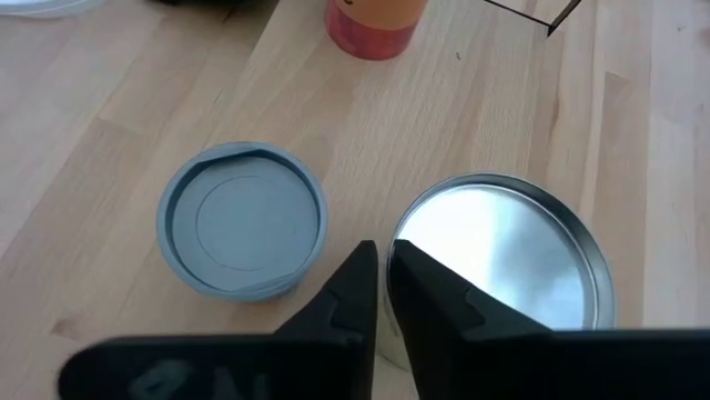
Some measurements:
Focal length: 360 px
### Quick one: is the pale-blue-topped can at pixel (x=242, y=232) under 0.05 m wide? Write 1 for yes and 0 for no.
0

### From the camera, how far is the silvery-topped can at pixel (x=499, y=261)? Reply in plain English.
From the lens, the silvery-topped can at pixel (x=499, y=261) is about 0.113 m away.

### how far away is the pale-blue-topped can at pixel (x=242, y=232) from the camera in this shot
Reply in plain English.
Measured from the camera, the pale-blue-topped can at pixel (x=242, y=232) is 0.145 m away.

